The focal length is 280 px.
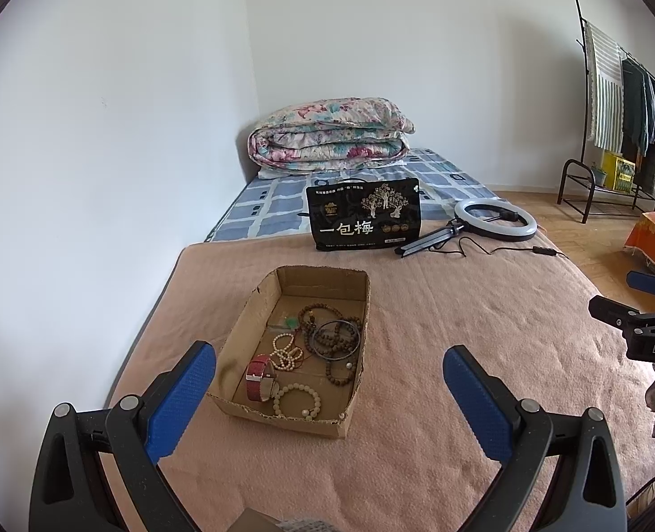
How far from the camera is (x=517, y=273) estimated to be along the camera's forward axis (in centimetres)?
48.0

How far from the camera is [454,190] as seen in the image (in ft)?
3.06

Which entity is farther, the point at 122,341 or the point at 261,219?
the point at 261,219

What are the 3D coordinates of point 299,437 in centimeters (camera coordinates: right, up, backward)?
(-3.3, -20.4, -28.2)

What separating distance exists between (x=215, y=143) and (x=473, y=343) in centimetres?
97.7

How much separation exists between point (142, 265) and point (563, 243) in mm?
1790

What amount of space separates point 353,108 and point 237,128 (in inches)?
20.37

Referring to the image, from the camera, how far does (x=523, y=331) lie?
36.0 cm

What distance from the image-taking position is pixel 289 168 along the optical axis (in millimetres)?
1168

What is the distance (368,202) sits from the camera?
1.826 feet

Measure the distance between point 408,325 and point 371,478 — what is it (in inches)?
9.54

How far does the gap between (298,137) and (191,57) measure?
591 mm

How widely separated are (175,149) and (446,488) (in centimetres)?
87.0

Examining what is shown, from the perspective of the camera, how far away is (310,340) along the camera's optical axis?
1.329 ft

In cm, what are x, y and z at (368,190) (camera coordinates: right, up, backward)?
(8.4, 15.4, -54.2)

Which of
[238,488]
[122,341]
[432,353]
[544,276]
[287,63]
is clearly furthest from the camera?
[287,63]

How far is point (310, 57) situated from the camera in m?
1.27

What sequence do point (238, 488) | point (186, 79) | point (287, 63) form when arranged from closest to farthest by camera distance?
1. point (238, 488)
2. point (186, 79)
3. point (287, 63)

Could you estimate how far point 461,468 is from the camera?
221 millimetres

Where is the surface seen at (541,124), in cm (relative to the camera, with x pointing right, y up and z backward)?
(158.7, 105.2, -138.2)

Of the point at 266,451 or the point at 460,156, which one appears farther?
the point at 460,156

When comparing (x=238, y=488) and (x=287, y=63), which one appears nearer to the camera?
(x=238, y=488)

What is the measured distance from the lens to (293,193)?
993 mm
